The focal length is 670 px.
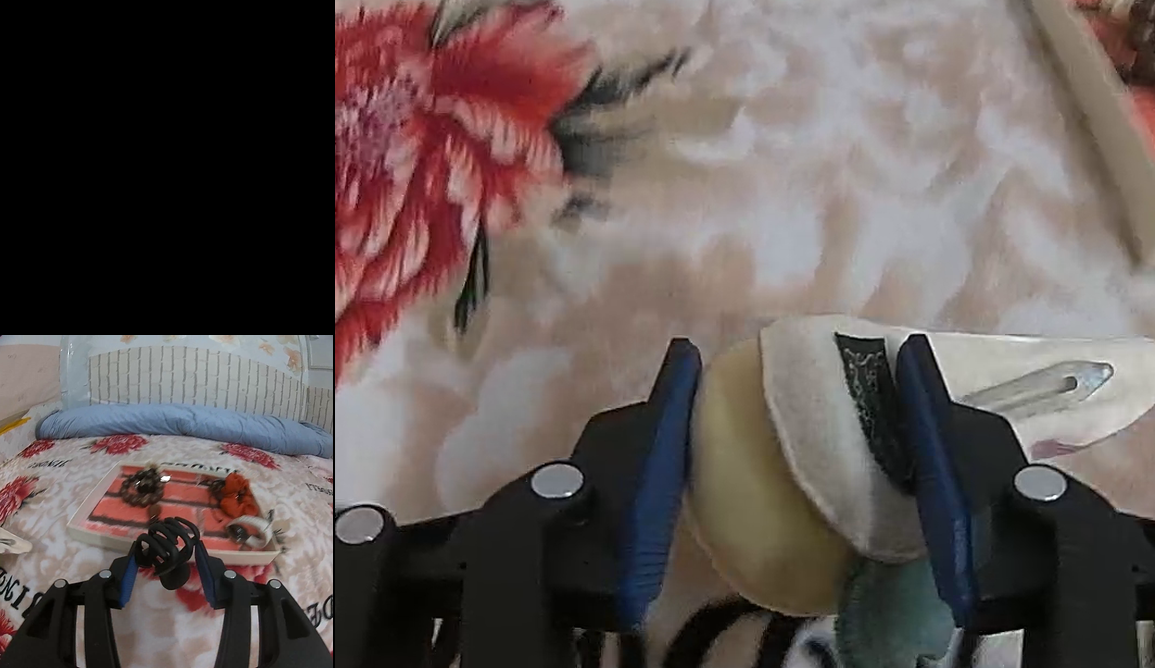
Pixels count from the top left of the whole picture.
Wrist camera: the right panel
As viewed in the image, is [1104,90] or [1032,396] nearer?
[1032,396]

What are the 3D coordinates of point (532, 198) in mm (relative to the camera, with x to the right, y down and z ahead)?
(-83, -50, 250)

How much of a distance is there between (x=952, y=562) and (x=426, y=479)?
0.170m

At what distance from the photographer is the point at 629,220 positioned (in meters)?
0.243

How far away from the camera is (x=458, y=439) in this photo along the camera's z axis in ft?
0.648

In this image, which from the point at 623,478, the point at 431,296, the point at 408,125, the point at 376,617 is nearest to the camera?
the point at 376,617

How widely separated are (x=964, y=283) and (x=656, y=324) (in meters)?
0.106

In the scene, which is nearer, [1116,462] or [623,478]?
[623,478]

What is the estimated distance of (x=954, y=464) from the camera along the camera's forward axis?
8.4 centimetres

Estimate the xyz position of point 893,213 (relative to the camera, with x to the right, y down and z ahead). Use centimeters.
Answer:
(5.6, -4.4, 24.5)

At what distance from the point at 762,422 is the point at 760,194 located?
0.161 meters

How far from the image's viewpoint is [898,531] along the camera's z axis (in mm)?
100

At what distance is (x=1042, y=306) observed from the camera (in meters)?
0.218

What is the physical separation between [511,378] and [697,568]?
85 mm

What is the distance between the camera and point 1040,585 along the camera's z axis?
6.6 cm

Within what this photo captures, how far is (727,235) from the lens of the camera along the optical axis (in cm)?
24.0

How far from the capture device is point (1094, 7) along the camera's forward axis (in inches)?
13.23
